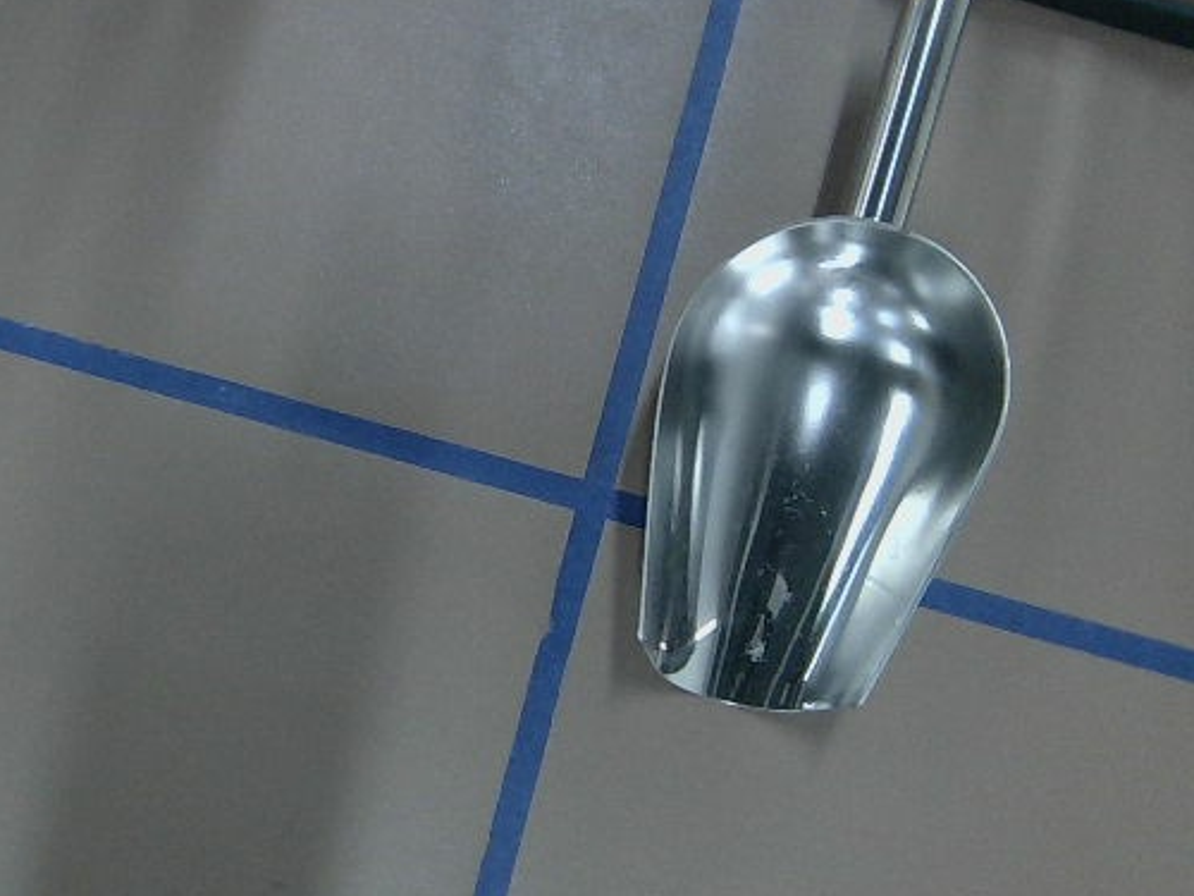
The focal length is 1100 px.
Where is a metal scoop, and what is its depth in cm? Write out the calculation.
Pixel: (834, 381)
Edges: (742, 256), (1007, 389)
Span in the image = √((1007 − 742)² + (389 − 256)²) = 297 px
Real span ≈ 8.2 cm
Depth = focal length × real span / span in the image = 1100 × 8.2 / 297 = 30.4 cm
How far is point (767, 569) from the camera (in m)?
0.317
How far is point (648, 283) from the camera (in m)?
0.357
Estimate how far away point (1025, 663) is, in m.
0.344
